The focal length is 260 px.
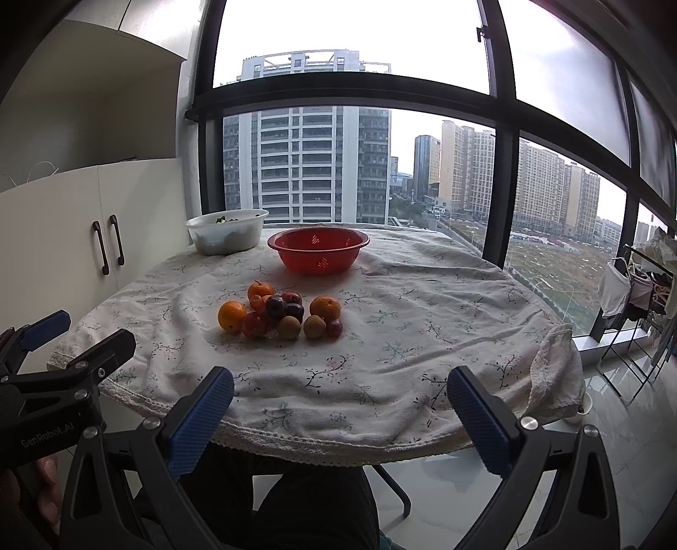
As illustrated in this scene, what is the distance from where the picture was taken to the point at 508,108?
694 millimetres

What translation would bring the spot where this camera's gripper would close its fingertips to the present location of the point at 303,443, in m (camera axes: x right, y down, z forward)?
(-0.030, 0.081, 0.047)

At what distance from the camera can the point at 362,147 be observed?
90.8cm

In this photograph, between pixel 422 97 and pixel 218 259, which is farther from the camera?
pixel 422 97

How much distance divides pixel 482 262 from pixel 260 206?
2.788ft

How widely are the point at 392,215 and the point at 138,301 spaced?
0.950m

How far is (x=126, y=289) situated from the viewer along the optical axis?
376mm

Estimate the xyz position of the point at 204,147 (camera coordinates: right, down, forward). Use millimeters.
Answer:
(-497, -532, 747)

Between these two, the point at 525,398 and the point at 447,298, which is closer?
the point at 525,398

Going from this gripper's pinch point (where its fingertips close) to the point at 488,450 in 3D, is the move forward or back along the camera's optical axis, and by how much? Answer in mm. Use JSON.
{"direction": "back", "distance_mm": 67}

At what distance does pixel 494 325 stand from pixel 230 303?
36.4cm

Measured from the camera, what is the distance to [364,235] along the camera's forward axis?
0.523 meters

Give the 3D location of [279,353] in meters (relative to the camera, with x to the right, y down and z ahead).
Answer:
(-0.065, 0.066, 0.268)

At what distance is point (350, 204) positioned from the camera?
101.4 centimetres

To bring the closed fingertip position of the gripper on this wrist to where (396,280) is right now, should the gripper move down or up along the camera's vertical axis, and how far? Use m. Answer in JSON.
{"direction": "up", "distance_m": 0.058}

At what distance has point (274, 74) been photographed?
0.736 m

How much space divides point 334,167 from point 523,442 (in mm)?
1043

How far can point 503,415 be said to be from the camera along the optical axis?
65 millimetres

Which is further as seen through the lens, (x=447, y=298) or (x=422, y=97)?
(x=422, y=97)

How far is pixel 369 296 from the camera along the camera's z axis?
387 mm

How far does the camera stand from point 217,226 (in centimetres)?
53.8

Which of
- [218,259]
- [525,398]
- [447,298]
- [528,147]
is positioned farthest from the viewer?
[528,147]

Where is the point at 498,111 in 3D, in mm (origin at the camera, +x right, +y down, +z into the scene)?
(633, -722, 704)

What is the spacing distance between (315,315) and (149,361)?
203 millimetres

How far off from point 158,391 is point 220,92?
100.9cm

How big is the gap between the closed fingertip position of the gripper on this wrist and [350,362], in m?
0.129

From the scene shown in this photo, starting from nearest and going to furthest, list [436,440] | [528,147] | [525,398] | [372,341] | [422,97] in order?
[436,440] < [525,398] < [372,341] < [422,97] < [528,147]
